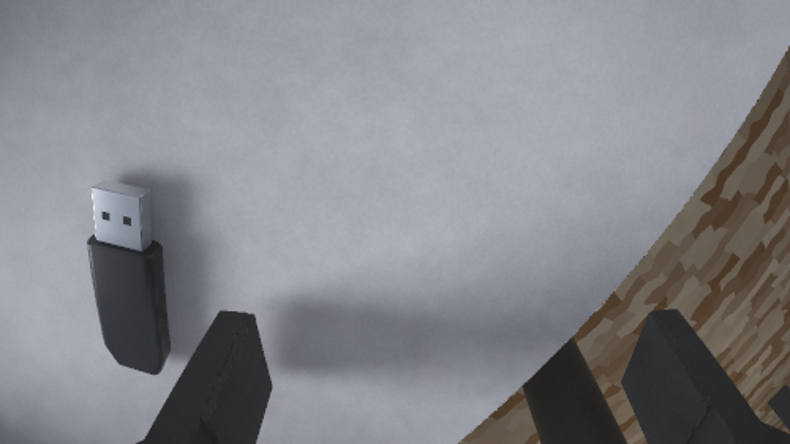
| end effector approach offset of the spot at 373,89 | 0.9 cm. |
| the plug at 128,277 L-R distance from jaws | Left 6.7 cm. |
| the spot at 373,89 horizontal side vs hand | Left. |
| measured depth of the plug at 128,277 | 7.9 cm. |
